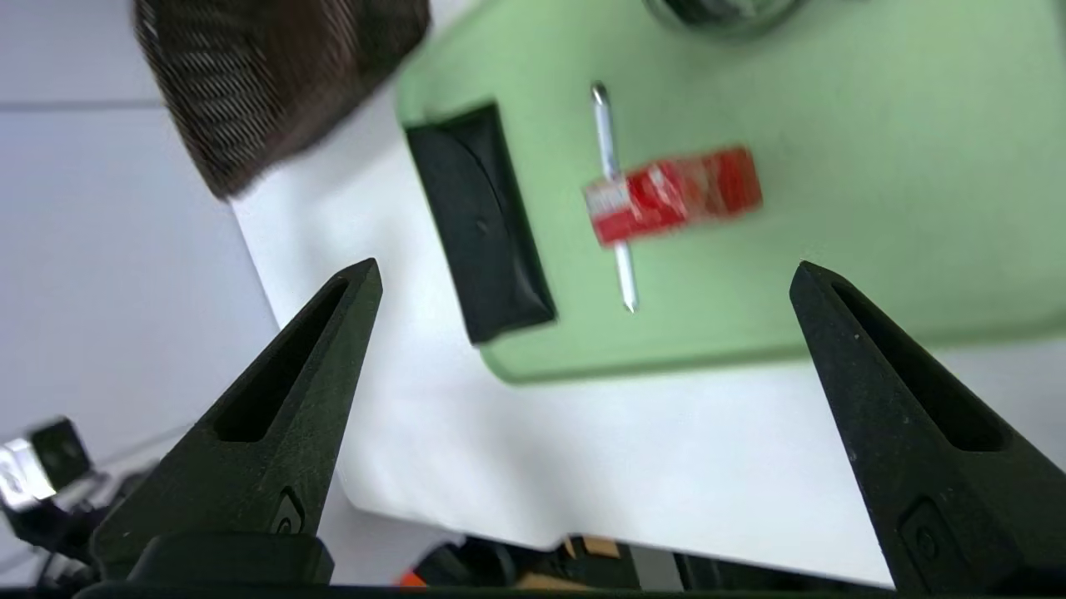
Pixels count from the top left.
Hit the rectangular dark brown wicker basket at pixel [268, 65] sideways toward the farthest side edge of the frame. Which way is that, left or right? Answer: right
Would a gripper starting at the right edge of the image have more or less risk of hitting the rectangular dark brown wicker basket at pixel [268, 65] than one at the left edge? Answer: less
